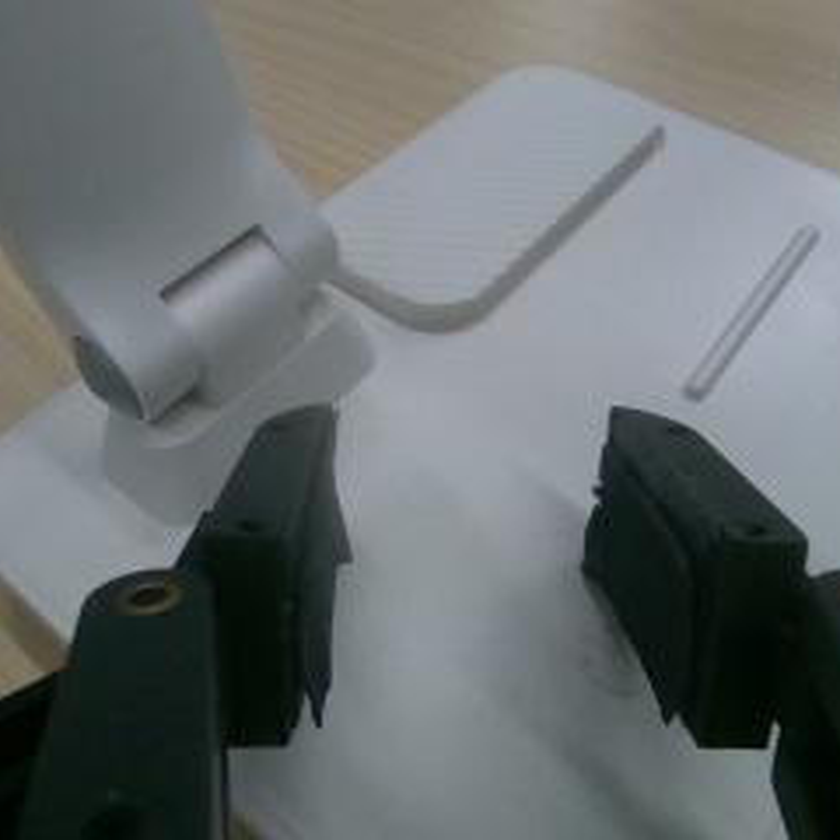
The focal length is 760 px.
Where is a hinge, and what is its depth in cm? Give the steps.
Position in the image: (183, 330)
Opposite edges: (93, 390), (306, 284)
Span in the image = √((306 - 93)² + (390 - 284)²) = 238 px
True span ≈ 3.3 cm
Distance = focal length × true span / span in the image = 760 × 3.3 / 238 = 10.5 cm
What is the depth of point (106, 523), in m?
0.114
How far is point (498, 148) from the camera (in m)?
0.165
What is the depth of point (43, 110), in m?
0.085
